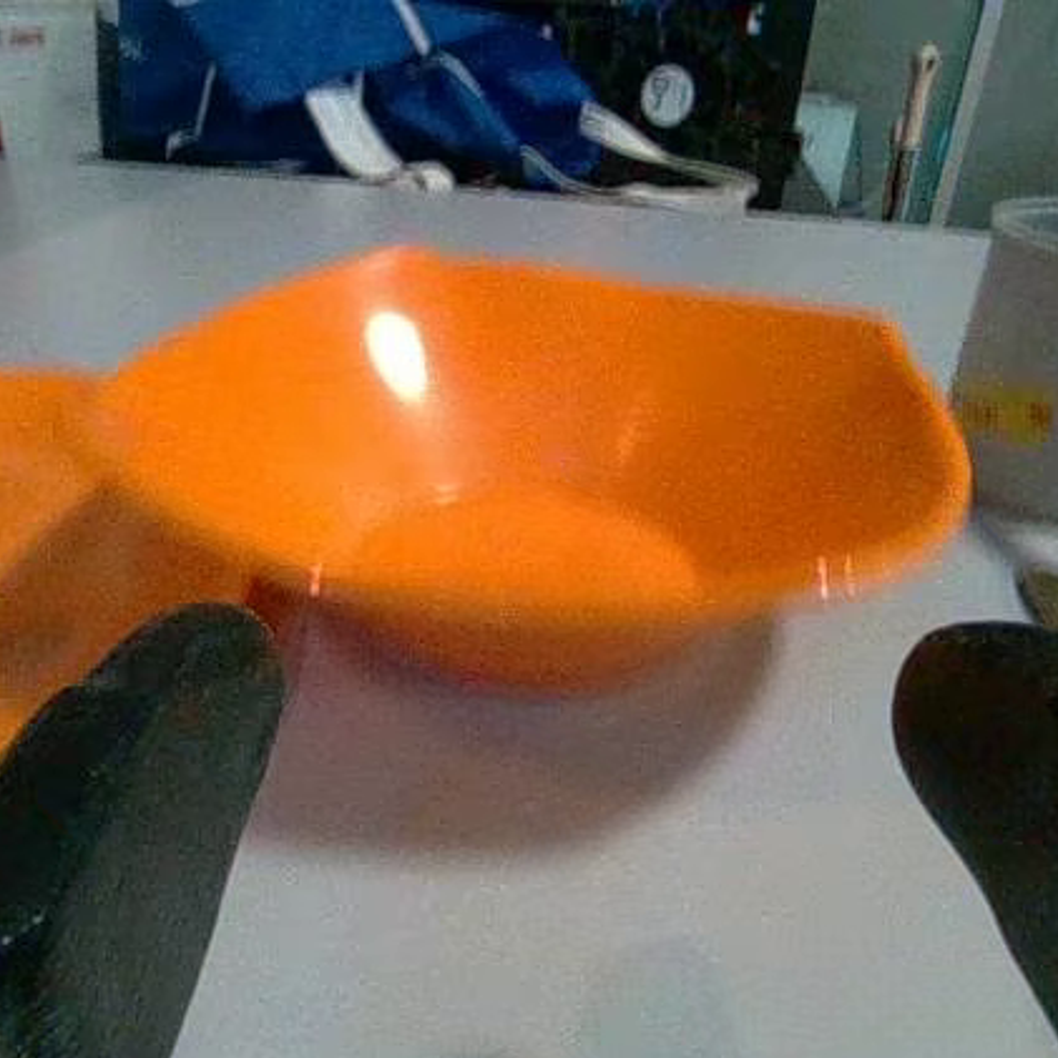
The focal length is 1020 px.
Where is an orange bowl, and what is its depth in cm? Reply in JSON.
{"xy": [551, 476], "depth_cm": 28.8}
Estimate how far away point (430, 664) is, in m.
0.221
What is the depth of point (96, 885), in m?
0.064
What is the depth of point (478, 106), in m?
0.786
